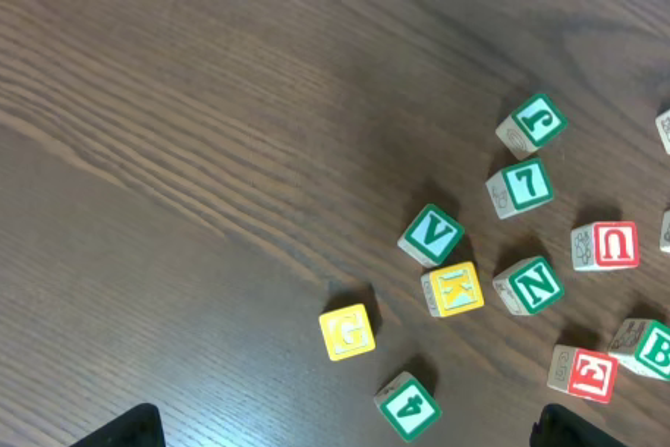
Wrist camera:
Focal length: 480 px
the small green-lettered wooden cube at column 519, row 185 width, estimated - 39 millimeters.
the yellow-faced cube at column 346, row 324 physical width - 31 millimeters.
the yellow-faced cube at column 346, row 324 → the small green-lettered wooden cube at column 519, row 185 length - 148 millimeters.
